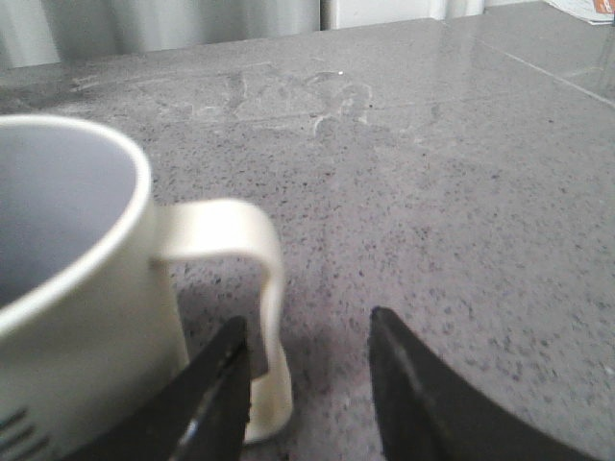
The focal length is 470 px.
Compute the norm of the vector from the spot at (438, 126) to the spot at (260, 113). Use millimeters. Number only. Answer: 130
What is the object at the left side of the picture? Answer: A mug with a handle
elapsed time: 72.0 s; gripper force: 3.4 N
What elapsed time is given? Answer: 72.0 s
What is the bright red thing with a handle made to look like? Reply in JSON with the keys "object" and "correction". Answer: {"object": "mug", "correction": "The thing with a handle is off-white on the outside, not bright red."}
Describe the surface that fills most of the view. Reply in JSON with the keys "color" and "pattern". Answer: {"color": "grey", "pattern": "speckled with small light spots"}
